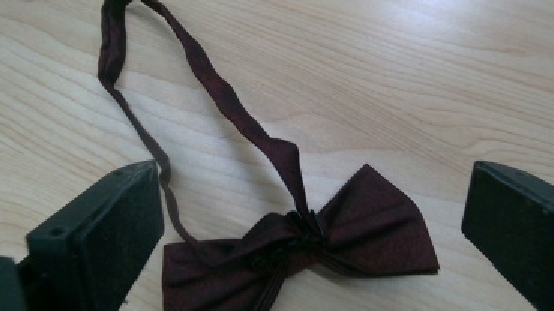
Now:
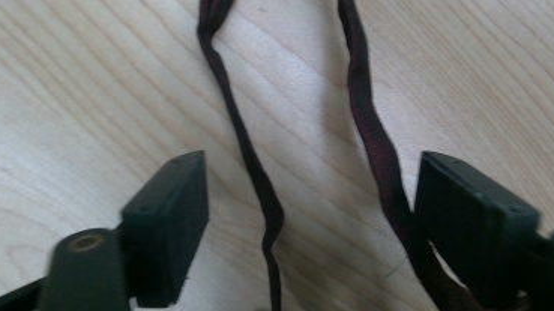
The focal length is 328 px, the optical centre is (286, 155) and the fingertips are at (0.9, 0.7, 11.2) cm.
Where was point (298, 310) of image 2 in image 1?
[202, 231]
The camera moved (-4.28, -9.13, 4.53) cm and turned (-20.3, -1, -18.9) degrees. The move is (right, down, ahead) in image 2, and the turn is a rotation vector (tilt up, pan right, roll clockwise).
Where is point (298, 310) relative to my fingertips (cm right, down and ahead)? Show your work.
Same point in image 1: (202, 231)
Lens distortion: small
Corrected for the turn = (202, 231) rotated by (20.3, 1, 18.9) degrees = (208, 85)
Shift in y = 85 − 310 = -225 px
Pixels from centre = 85 − 155 = -70 px
Depth = (focal length × move down − pixels from centre × move ahead) ÷ shift = (328 × (-9.13) − (-70) × 4.53) ÷ (-225) = (-2994.64 − (-317.1)) ÷ (-225) = -2677.54 ÷ (-225) = 11.9 cm
Right of the camera = (x − centre x) × depth ÷ focal length = (298 − 286) × 11.9 ÷ 328 = 0.4 cm
Down from the camera = (y − centre y) × depth ÷ focal length = (310 − 155) × 11.9 ÷ 328 = 5.6 cm
From the fingertips = (right, down, depth) − fingertips = (0.4, 5.6, 11.9) − (0.9, 0.7, 11.2) = (-0.5, 4.9, 0.7) cm
Is that point where the fingertips would close? no
